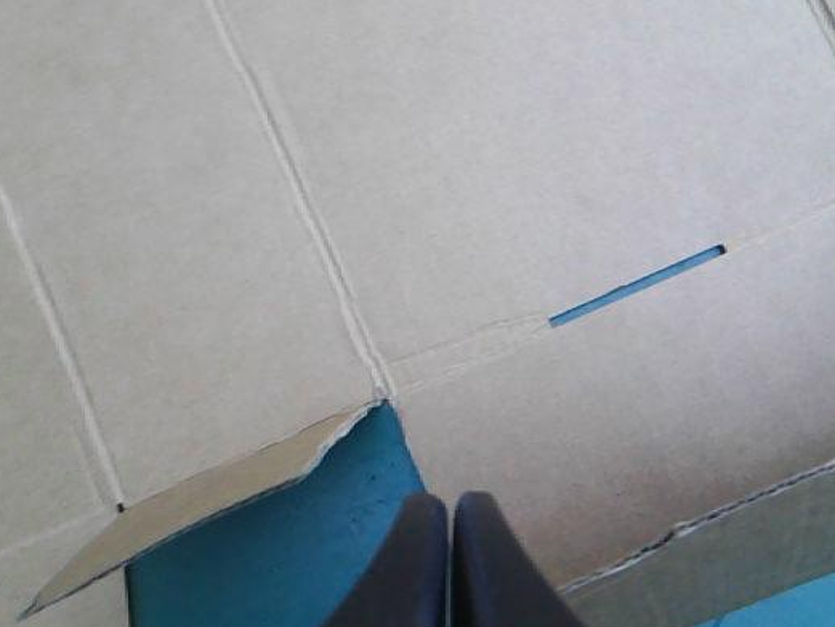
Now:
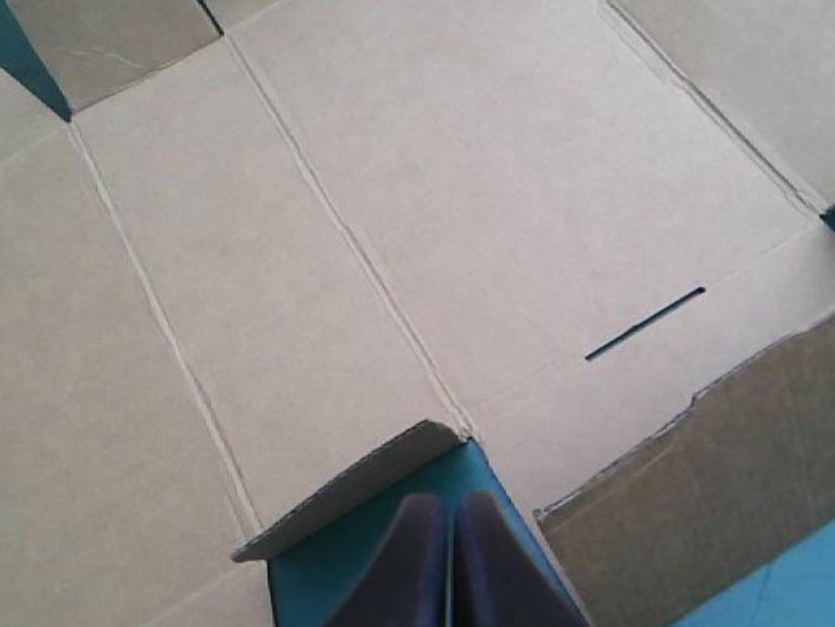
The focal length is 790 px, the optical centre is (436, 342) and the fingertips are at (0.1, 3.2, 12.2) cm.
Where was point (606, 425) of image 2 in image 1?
[560, 415]
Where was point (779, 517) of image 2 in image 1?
[747, 591]
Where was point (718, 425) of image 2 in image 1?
[699, 552]
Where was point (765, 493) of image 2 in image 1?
[737, 583]
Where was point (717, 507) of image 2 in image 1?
[672, 601]
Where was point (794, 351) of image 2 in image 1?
[831, 482]
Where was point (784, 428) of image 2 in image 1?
[786, 540]
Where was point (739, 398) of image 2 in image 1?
[736, 528]
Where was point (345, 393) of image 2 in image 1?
[231, 315]
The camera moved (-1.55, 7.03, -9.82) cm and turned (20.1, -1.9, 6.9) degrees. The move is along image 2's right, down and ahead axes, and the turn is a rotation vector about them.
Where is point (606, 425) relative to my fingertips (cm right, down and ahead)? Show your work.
Same point in image 1: (560, 415)
Lens distortion: small
With the camera's turn undone = (560, 415) rotated by (-20.1, 1.9, -6.9) degrees = (628, 698)
Disparity in y = 698 - 425 = 273 px
Pixels from centre = 698 - 342 = 356 px
Depth = (focal length * move down - pixels from centre * move ahead) / disparity = (790 * 7.03 - 356 * (-9.82)) / 273 = (5553.7 - (-3495.92)) / 273 = 9049.62 / 273 = 33.1 cm
Right of the camera = (x - centre x) * depth / focal length = (606 - 436) * 33.1 / 790 = 7.1 cm
Down from the camera = (y - centre y) * depth / focal length = (425 - 342) * 33.1 / 790 = 3.5 cm
Offset = (right, down, depth) - fingertips = (7.1, 3.5, 33.1) - (0.1, 3.2, 12.2) = (7.0, 0.3, 20.9) cm
Between the fingers? no
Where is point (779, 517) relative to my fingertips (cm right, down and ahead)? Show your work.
Same point in image 1: (747, 591)
Lens distortion: small
With the camera's turn undone = (747, 591) rotated by (-20.1, 1.9, -6.9) degrees = (895, 903)
Disparity in y = 903 - 517 = 386 px
Pixels from centre = 903 - 342 = 561 px
Depth = (focal length * move down - pixels from centre * move ahead) / disparity = (790 * 7.03 - 561 * (-9.82)) / 386 = (5553.7 - (-5509.02)) / 386 = 11062.72 / 386 = 28.7 cm
Right of the camera = (x - centre x) * depth / focal length = (779 - 436) * 28.7 / 790 = 12.5 cm
Down from the camera = (y - centre y) * depth / focal length = (517 - 342) * 28.7 / 790 = 6.4 cm
Offset = (right, down, depth) - fingertips = (12.5, 6.4, 28.7) - (0.1, 3.2, 12.2) = (12.4, 3.2, 16.5) cm
Between the fingers? no
